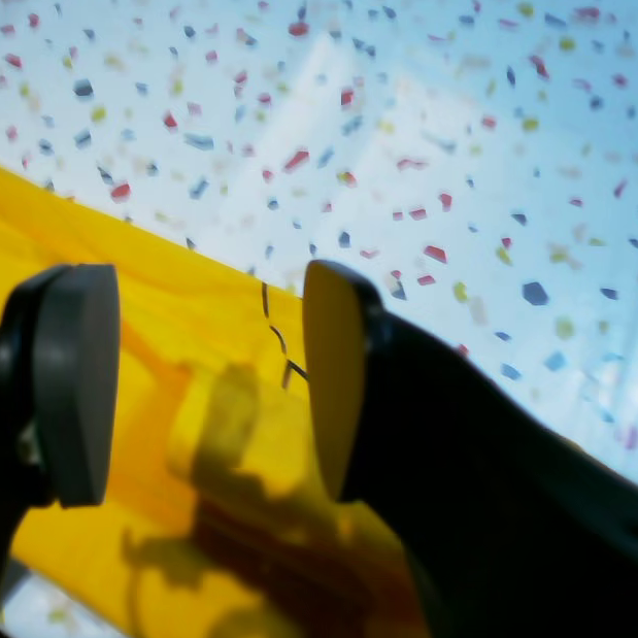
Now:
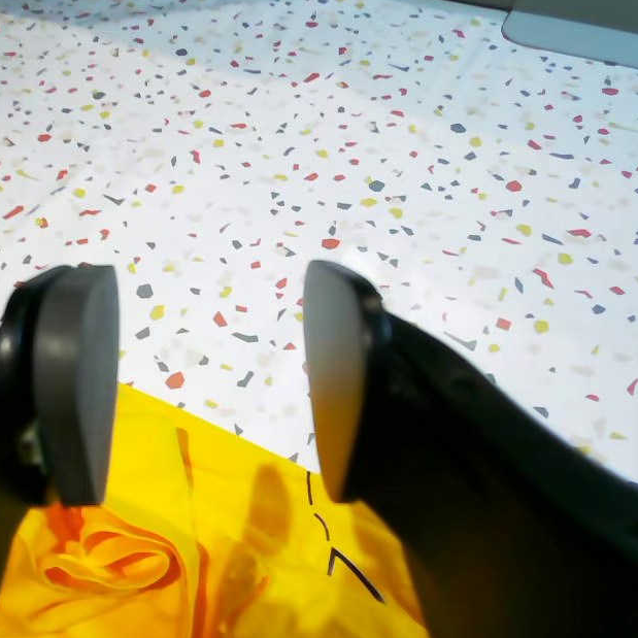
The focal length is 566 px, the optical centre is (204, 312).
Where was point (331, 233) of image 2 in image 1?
[300, 16]
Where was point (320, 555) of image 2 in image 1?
[274, 368]
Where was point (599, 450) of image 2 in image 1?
[575, 257]
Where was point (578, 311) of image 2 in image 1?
[573, 106]
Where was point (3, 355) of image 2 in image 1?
on the gripper
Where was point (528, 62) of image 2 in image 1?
out of view
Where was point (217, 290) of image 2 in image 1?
[167, 86]
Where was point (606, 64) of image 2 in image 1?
out of view
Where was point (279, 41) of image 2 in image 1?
out of view
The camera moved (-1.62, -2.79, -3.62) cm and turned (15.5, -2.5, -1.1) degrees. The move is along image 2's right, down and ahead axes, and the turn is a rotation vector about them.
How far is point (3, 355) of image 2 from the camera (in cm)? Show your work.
In image 1: it moves with the camera, so can't triangulate
Depth by eye ≈ 8.3 cm
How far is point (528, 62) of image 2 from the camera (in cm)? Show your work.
In image 1: out of view, so can't triangulate
Depth by eye ≈ 58.1 cm
